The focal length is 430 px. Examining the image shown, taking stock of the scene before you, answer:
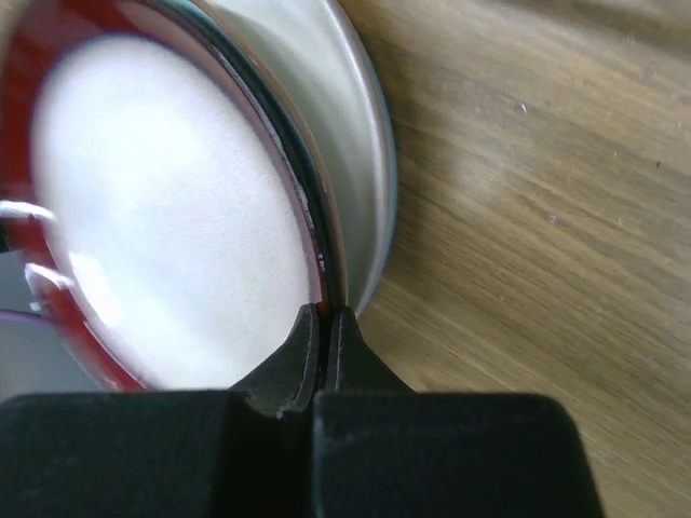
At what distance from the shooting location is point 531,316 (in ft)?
0.535

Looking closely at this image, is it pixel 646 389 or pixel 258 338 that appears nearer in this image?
pixel 646 389

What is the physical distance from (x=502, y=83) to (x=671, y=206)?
0.066 m

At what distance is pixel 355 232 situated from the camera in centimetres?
16.6

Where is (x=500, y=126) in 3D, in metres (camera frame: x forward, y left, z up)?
(0.148, -0.053, 0.047)

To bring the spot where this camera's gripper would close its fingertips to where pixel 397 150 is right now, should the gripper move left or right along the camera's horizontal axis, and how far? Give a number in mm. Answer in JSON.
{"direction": "right", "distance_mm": 26}

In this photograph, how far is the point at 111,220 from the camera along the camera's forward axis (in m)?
0.218

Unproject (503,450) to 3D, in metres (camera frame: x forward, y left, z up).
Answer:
(0.031, -0.012, -0.014)

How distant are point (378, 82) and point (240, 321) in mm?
118

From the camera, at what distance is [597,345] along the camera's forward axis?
154 millimetres

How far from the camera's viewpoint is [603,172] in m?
0.136

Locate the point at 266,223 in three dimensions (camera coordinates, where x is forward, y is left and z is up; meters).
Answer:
(0.173, 0.034, 0.015)

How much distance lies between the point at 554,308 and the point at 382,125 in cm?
9.3

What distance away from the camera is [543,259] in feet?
0.506

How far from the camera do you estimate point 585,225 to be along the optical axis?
0.143m

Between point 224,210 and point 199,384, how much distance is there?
93 millimetres

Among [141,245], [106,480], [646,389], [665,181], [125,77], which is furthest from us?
[141,245]

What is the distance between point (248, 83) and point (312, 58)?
38mm

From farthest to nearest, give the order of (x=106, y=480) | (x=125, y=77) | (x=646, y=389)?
(x=125, y=77) → (x=646, y=389) → (x=106, y=480)

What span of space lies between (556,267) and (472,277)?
0.032 metres

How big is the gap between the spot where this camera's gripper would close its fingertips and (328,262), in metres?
0.023

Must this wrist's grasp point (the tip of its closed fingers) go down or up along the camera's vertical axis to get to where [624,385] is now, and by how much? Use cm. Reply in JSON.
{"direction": "down", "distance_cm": 2.6}

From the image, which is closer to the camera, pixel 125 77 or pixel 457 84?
pixel 457 84

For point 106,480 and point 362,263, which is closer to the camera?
point 106,480

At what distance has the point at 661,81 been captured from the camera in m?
0.122

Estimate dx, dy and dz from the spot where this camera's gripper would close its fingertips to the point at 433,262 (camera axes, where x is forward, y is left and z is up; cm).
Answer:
(2.9, -4.2, 1.9)

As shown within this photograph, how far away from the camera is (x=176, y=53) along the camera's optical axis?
160 mm
